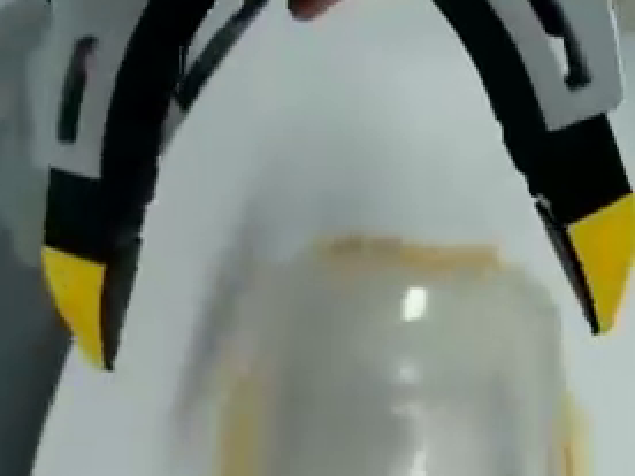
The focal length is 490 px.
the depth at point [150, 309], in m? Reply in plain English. Looking through the camera, point [150, 309] is about 0.273 metres away.
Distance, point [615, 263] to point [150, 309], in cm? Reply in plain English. The segment joining point [615, 263] and point [150, 309] has a length of 24.1 centimetres.
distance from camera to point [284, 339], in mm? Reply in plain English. Point [284, 339] has a depth from the camera of 251 millimetres.
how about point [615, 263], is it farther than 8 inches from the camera no
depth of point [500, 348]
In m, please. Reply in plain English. Point [500, 348] lies at roughly 0.235 metres from the camera.
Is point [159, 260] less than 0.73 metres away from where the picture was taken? yes
